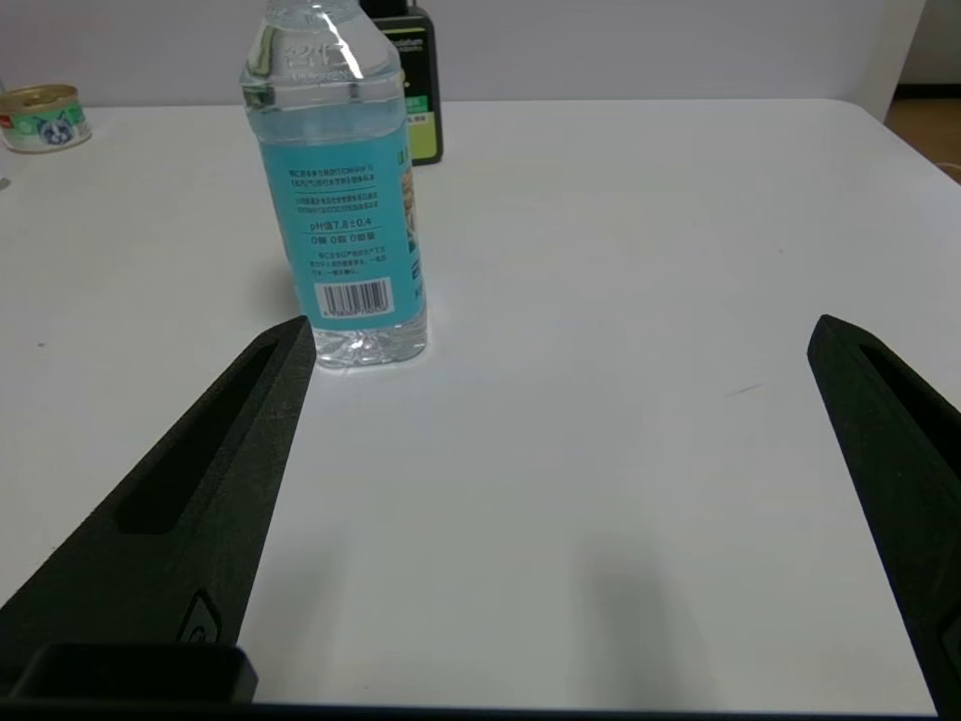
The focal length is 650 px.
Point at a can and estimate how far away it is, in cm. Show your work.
Position in the image: (39, 116)
Endpoints: (29, 86), (47, 152)
Size in the image = √((47 - 29)² + (152 - 86)²) = 68 px
Physical size ≈ 5.5 cm
Distance from the camera = focal length × physical size / size in the image = 650 × 5.5 / 68 = 52.6 cm
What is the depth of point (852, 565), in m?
0.24
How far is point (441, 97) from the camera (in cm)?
61.4
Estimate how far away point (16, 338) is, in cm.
34.7
